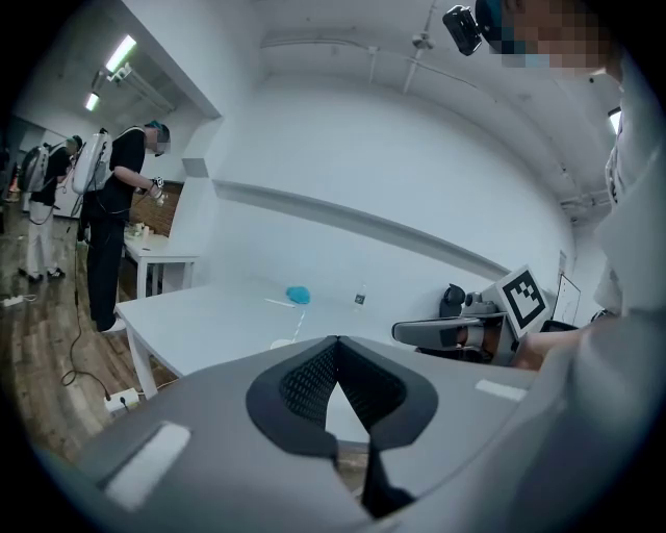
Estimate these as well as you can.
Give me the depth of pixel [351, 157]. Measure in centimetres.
114.3 cm

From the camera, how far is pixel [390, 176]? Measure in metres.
1.131 m

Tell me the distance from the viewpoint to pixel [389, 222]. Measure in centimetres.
118.3 cm

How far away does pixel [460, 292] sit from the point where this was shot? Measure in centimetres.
118.3 cm

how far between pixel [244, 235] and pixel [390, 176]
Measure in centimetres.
140.2 cm

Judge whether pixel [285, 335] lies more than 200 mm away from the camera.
yes

